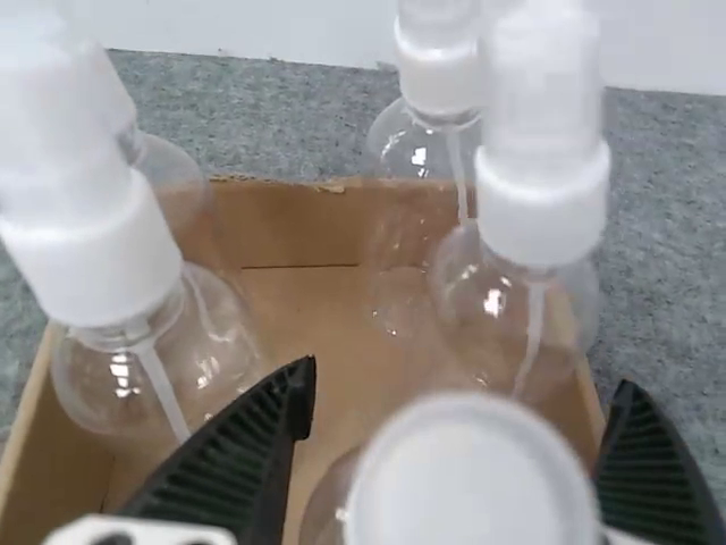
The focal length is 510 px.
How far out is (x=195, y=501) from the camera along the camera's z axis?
0.083m

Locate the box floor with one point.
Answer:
(307,319)

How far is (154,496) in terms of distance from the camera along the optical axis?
0.269 feet

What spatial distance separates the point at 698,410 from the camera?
20.8 cm
